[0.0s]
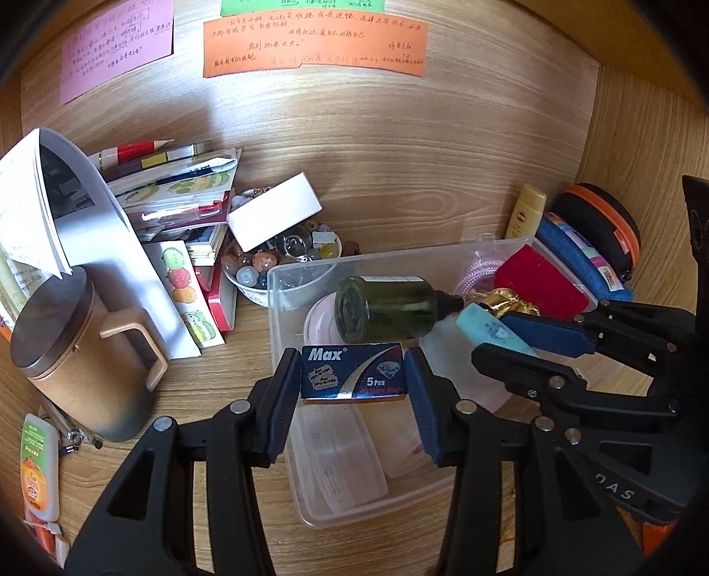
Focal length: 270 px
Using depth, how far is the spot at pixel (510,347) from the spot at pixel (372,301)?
3.1 inches
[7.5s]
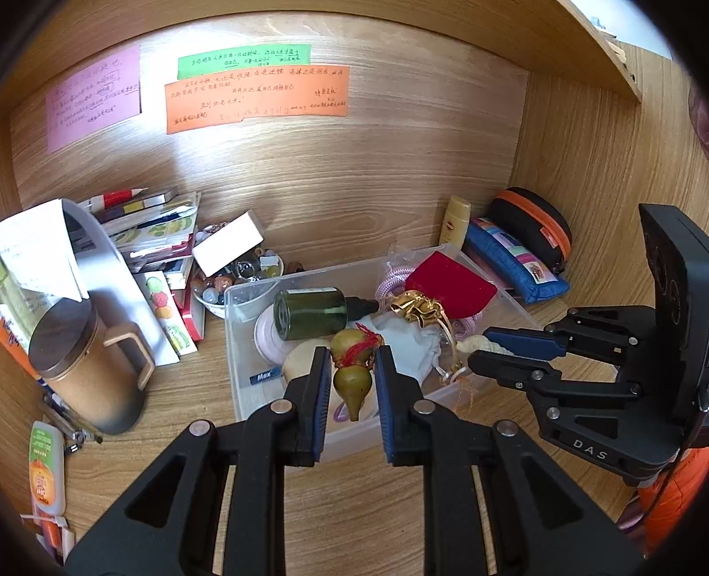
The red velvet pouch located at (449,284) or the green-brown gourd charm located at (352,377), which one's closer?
The green-brown gourd charm
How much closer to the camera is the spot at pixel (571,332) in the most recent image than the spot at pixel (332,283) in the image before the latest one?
3.1 inches
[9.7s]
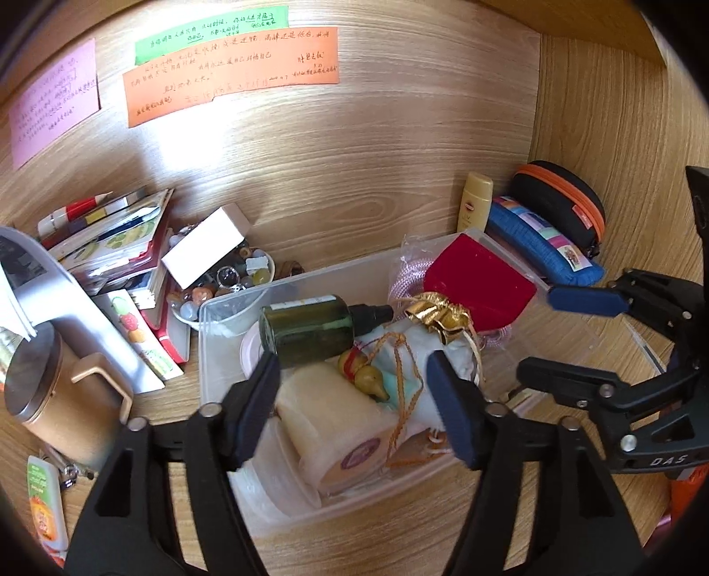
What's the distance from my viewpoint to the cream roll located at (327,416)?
5.1 inches
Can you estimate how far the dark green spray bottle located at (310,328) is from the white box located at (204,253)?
4.5 inches
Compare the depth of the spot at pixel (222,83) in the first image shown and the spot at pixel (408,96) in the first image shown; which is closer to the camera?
The spot at pixel (222,83) in the first image shown
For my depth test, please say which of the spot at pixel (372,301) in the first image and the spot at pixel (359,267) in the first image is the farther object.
The spot at pixel (359,267) in the first image
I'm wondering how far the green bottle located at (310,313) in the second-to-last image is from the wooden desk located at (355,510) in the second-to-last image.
6.4 inches
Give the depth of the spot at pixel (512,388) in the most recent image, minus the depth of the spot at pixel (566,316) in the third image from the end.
1.7 inches
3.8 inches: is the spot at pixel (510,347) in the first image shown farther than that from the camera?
Yep
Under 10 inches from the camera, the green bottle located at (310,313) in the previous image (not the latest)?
Yep
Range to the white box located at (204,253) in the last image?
7.7 inches
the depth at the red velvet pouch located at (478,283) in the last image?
7.1 inches
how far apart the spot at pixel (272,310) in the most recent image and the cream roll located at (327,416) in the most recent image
2.6 inches
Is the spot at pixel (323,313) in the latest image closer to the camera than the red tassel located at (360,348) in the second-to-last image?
Nope
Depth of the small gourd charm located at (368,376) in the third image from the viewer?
6.0 inches
